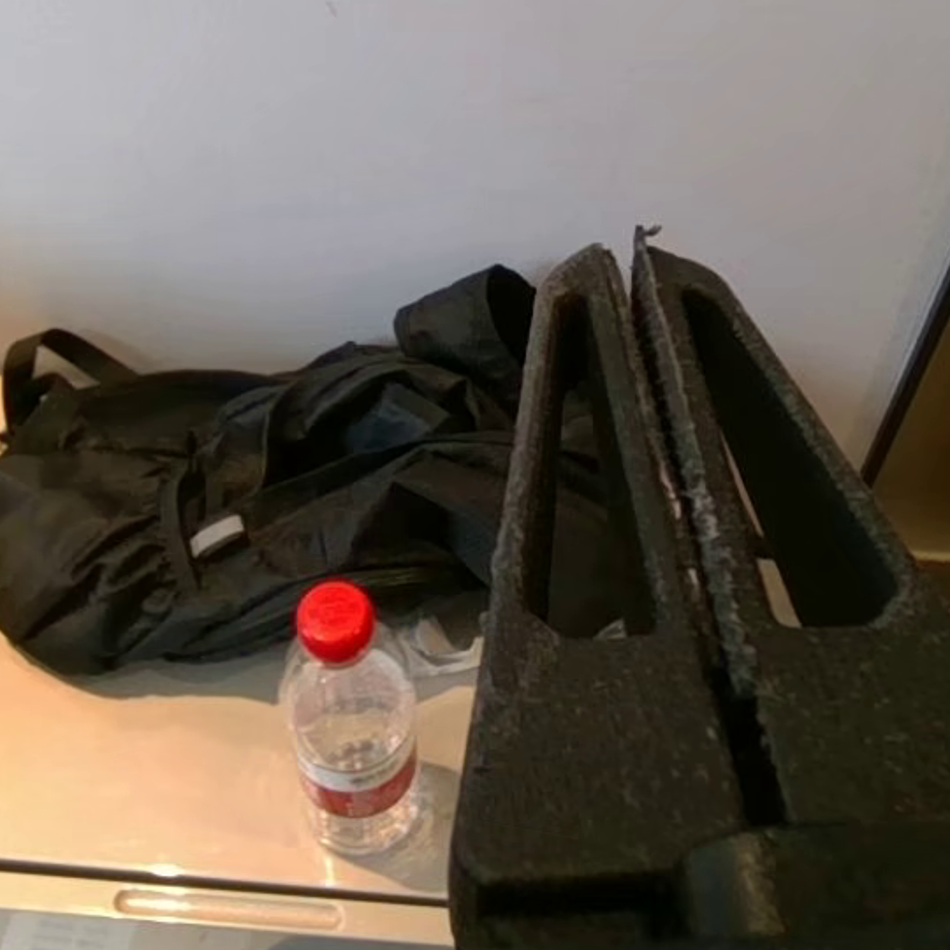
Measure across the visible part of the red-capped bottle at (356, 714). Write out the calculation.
Physical size ≈ 6.1 cm
Edge pixels: (291, 731), (413, 701)
Size in pixels = √((413 - 291)² + (731 - 701)²) = 126 px
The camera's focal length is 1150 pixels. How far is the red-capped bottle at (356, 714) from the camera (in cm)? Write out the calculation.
Depth = focal length · physical size / size in pixels = 1150 · 6.1 / 126 = 55.7 cm
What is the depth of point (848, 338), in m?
0.785
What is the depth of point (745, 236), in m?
0.727
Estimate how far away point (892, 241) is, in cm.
71.8
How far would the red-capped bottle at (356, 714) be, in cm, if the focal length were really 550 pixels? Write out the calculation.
Depth = focal length · physical size / size in pixels = 550 · 6.1 / 126 = 26.6 cm
